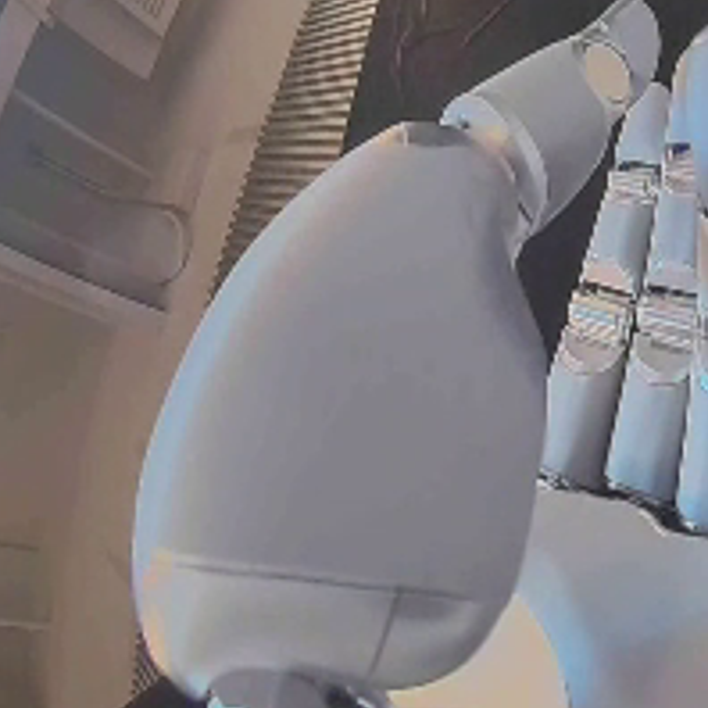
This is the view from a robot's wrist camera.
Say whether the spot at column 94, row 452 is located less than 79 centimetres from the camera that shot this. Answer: No
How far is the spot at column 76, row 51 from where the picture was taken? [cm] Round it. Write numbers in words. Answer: One hundred thirty-seven centimetres
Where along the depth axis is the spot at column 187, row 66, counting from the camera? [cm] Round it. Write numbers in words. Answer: One hundred fifty-two centimetres
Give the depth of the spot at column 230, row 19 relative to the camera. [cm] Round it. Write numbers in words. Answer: One hundred fifty-four centimetres
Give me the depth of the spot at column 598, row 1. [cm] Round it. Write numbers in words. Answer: Seventy-three centimetres
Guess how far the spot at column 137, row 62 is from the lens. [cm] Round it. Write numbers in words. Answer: One hundred forty-six centimetres
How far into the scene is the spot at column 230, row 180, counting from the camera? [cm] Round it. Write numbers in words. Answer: One hundred sixty-one centimetres
